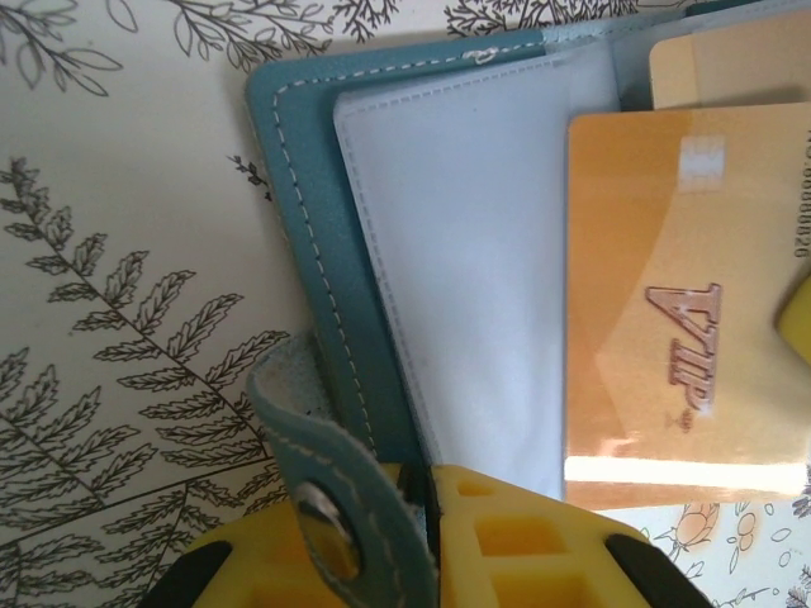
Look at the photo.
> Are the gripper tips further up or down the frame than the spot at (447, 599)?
Up.
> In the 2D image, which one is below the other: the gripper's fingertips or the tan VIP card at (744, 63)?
The gripper's fingertips.
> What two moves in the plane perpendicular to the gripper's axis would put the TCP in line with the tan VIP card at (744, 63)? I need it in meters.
Right by 0.063 meters / up by 0.073 meters.
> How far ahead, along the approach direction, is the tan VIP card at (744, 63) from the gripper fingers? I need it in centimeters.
3.7 centimeters.
